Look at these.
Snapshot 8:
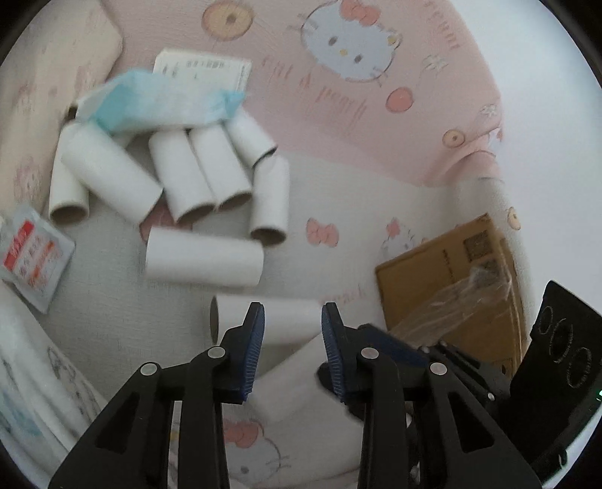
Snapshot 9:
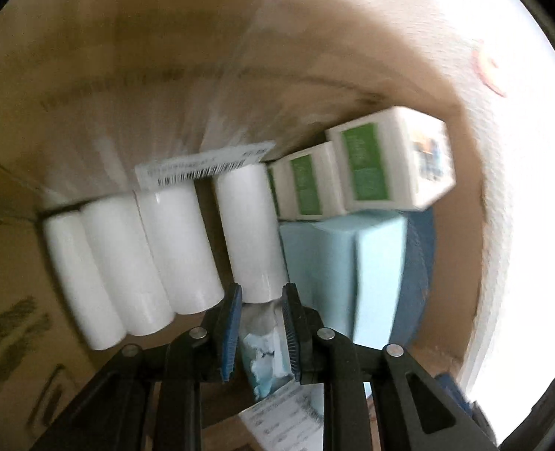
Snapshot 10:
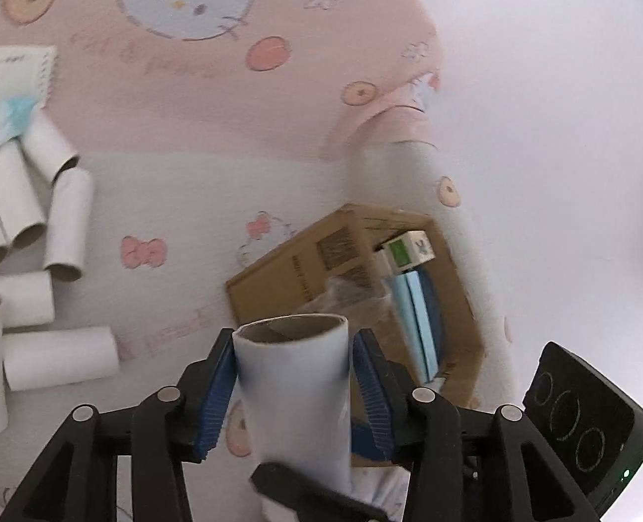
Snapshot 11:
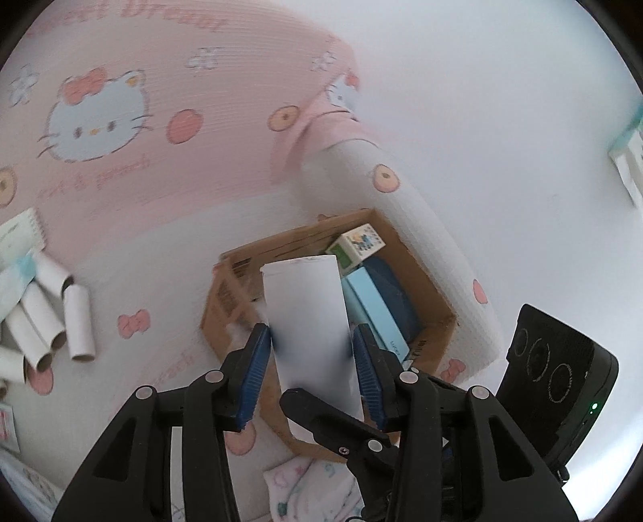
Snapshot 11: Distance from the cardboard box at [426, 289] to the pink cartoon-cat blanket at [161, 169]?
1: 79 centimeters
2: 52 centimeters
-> 2
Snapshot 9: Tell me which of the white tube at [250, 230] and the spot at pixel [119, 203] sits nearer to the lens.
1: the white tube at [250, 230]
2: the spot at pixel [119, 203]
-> 2
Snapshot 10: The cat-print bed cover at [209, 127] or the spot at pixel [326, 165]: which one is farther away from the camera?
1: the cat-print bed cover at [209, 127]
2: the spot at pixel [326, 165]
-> 2
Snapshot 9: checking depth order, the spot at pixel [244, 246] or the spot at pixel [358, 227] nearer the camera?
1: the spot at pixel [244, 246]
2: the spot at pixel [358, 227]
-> 2
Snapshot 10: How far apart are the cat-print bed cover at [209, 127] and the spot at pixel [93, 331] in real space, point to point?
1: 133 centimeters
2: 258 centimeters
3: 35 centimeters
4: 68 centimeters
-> 3
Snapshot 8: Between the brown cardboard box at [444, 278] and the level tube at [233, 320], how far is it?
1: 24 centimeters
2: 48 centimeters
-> 1
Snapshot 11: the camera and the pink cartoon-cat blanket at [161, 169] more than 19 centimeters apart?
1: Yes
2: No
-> 1
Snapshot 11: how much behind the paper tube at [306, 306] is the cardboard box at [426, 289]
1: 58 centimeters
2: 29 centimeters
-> 2
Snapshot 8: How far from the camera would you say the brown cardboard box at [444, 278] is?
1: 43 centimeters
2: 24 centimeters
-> 2
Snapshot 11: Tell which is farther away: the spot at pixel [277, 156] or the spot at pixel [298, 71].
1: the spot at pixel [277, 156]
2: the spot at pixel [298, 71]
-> 1
